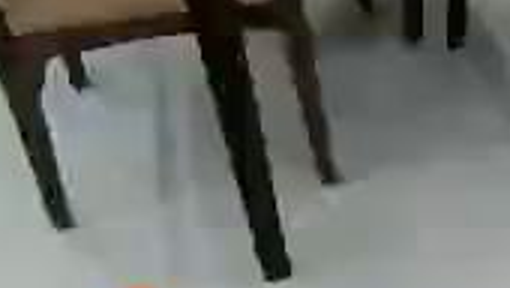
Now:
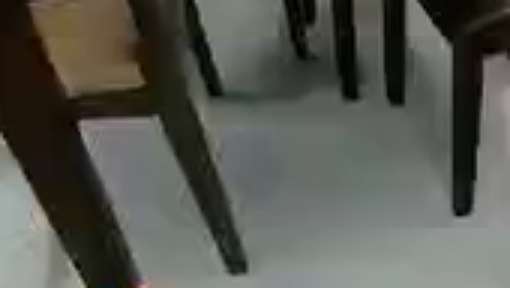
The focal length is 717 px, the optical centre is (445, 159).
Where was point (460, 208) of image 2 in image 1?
out of view
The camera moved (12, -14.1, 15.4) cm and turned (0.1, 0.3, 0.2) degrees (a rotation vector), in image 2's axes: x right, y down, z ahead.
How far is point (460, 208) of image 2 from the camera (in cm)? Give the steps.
In image 1: out of view, so can't triangulate
Estimated depth ≈ 127.4 cm
